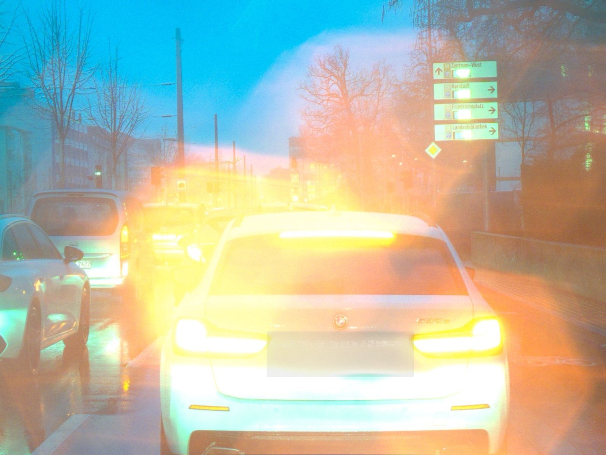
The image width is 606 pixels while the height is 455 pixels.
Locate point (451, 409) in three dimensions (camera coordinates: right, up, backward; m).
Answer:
(0.70, -0.85, -6.12)

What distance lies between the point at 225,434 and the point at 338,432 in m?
0.52

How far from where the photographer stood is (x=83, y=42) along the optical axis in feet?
113

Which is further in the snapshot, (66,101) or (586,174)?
(66,101)

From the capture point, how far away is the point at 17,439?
422 inches

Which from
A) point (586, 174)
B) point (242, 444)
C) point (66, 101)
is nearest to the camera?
point (242, 444)

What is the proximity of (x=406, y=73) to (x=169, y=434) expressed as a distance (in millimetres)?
30331

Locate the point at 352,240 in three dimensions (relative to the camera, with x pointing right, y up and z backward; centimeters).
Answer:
(24, -6, -636)

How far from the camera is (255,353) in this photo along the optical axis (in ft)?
20.2

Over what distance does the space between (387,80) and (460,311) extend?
3019cm

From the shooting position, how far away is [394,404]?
6.12 metres

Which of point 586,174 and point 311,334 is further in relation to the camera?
point 586,174

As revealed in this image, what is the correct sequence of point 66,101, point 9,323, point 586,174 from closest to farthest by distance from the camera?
point 9,323, point 586,174, point 66,101

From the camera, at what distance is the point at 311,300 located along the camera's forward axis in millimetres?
6161

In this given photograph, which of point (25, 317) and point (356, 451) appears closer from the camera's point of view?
point (356, 451)

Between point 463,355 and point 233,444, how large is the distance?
1159mm

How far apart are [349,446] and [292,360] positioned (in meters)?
0.48

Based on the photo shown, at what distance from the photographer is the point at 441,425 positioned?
20.0 ft

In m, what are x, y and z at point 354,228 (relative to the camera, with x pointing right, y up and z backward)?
(0.26, 0.00, -6.39)

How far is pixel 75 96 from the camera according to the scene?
1351 inches

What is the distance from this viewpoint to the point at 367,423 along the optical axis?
6.05 metres

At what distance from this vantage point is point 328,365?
6150 millimetres

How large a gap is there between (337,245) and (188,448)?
3.88 ft
